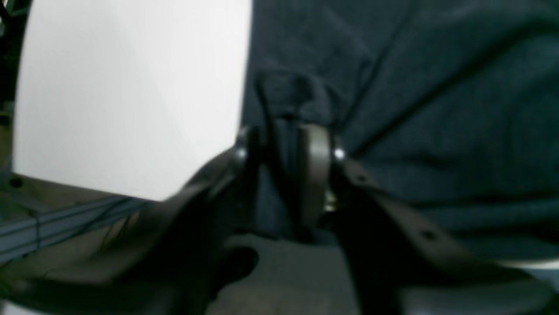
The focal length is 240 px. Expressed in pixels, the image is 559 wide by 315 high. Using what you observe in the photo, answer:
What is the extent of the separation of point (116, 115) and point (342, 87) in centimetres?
16.2

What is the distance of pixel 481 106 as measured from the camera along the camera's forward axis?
0.126 m

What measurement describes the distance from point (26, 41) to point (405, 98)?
0.287 metres

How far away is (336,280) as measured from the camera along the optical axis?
89.1 cm

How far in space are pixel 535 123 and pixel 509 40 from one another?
46mm

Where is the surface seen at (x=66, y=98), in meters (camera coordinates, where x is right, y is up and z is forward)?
(-0.169, 0.048, 0.181)

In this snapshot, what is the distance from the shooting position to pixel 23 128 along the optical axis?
0.190 m

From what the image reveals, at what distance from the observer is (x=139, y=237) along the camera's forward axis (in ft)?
0.199

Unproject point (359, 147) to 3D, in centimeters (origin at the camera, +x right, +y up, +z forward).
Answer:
(4.3, 0.7, 13.6)

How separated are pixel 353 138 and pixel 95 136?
7.40 inches

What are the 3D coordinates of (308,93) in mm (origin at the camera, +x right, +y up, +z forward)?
(14, 39, 138)

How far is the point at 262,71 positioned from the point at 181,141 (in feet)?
0.247

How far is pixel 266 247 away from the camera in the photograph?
0.940m

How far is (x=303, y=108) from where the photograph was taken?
13.8cm

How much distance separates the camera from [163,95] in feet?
0.548

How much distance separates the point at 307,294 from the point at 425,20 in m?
0.980

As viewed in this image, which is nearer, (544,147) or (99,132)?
(544,147)

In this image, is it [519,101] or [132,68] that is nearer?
[519,101]

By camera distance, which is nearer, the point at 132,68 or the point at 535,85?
the point at 535,85

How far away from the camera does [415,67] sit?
0.129 m

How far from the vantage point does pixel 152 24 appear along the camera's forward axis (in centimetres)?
16.6
